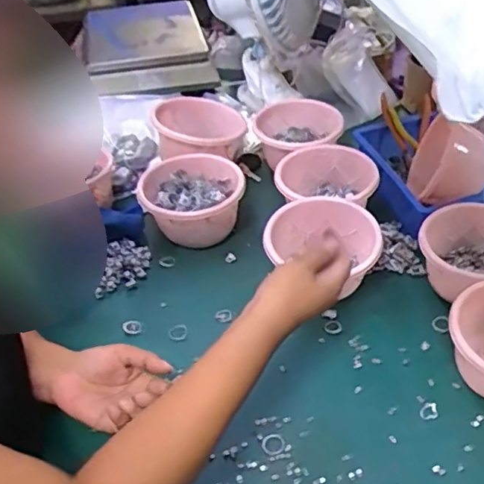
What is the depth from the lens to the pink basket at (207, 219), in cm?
82.5
